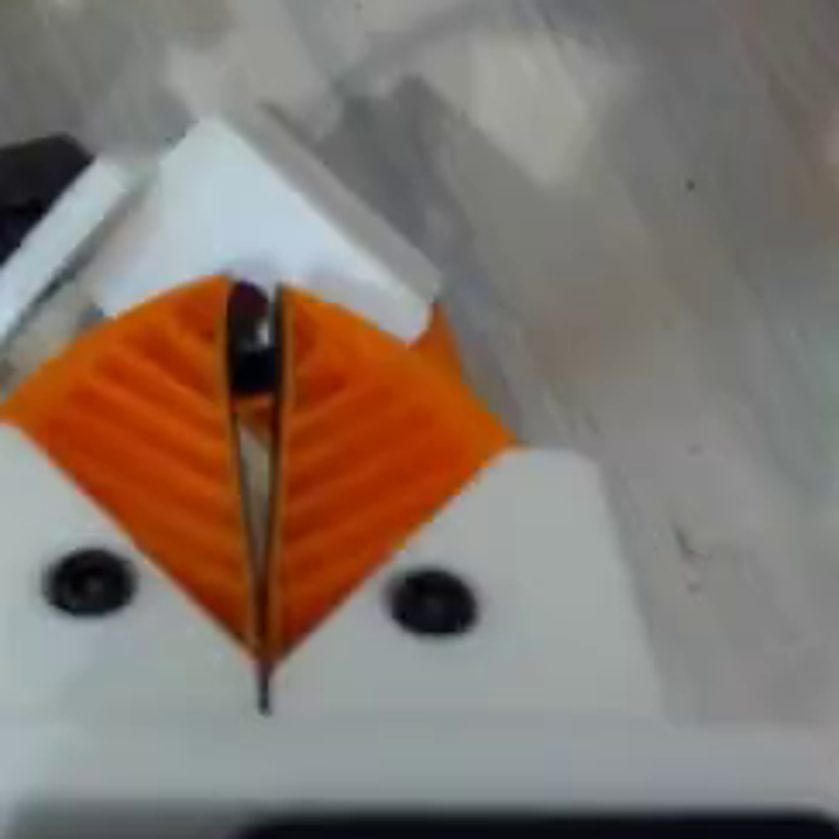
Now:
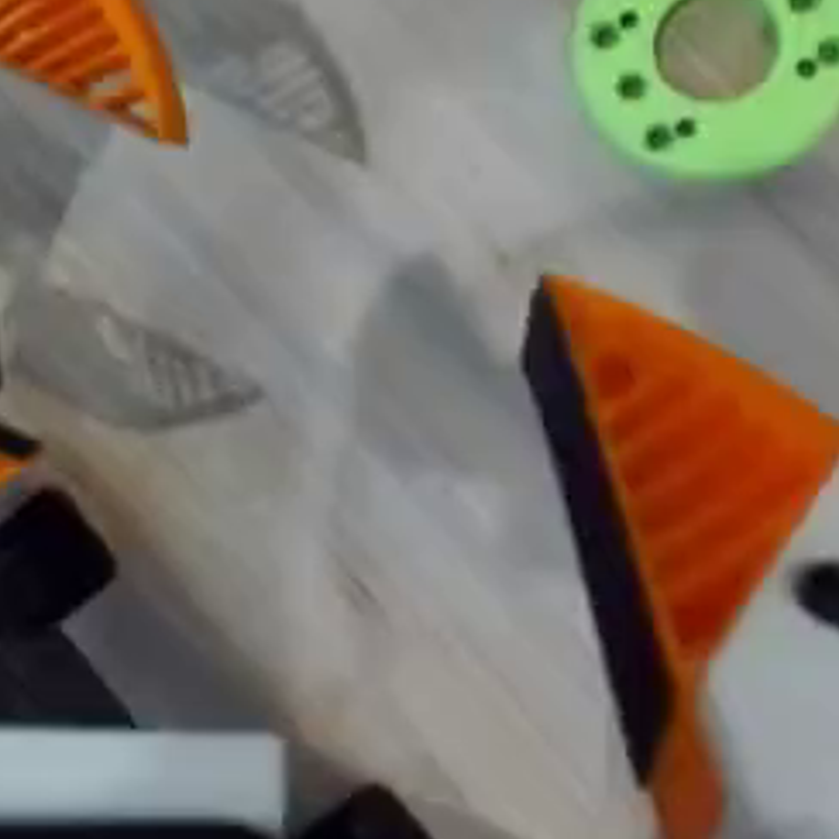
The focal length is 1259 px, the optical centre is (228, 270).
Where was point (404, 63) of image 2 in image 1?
[651, 303]
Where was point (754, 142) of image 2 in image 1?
out of view
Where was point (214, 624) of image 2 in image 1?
hidden
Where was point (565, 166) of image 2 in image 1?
[801, 482]
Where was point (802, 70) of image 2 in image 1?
out of view
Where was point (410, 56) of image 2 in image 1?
[662, 298]
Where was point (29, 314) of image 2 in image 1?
hidden
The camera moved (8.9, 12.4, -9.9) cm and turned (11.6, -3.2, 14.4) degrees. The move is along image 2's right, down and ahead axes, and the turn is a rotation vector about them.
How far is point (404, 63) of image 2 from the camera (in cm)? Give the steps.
Match in image 1: (651, 303)
Lens distortion: small
With the camera's turn undone = (651, 303) rotated by (-11.6, 3.2, -14.4) degrees = (766, 443)
Parallax in y = 443 - 63 = 380 px
Pixels from centre = 443 - 270 = 173 px
Depth = (focal length * move down - pixels from centre * move ahead) / parallax = (1259 * 12.4 - 173 * (-9.9)) / 380 = (15611.6 - (-1712.7)) / 380 = 17324.3 / 380 = 45.6 cm
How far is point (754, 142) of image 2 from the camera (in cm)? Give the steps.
Match in image 1: out of view, so can't triangulate
Estimated depth ~ 40.5 cm
